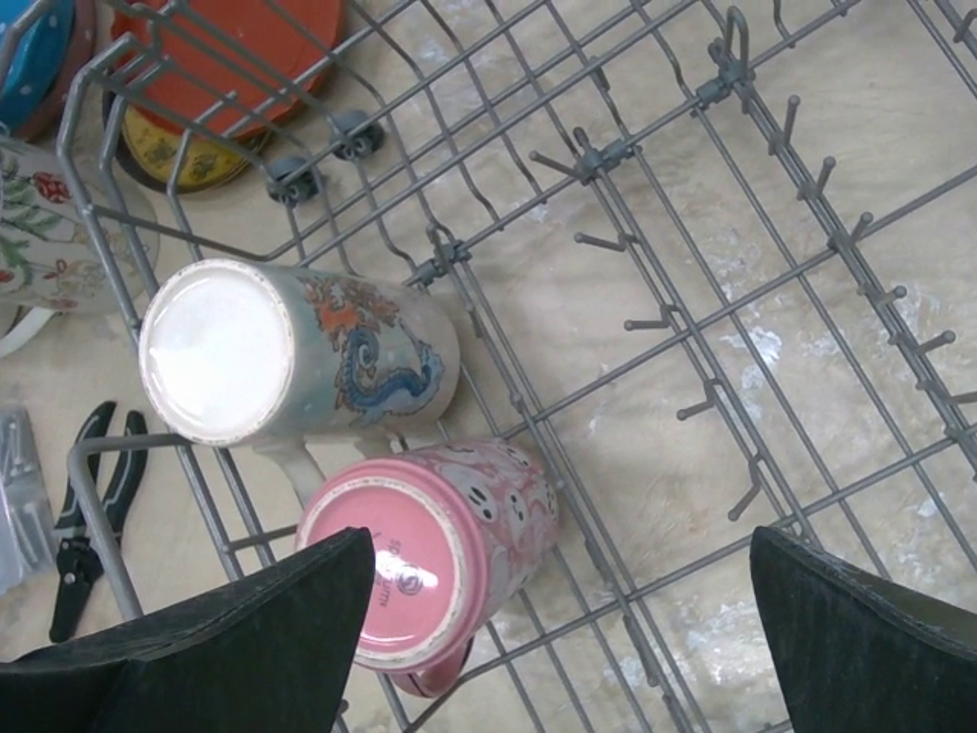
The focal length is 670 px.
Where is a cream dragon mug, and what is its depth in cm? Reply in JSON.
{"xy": [298, 359], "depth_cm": 25.2}
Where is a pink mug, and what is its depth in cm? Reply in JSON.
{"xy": [435, 535], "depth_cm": 25.6}
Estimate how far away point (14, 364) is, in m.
0.505
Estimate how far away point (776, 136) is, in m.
0.345
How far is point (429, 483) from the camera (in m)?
0.259
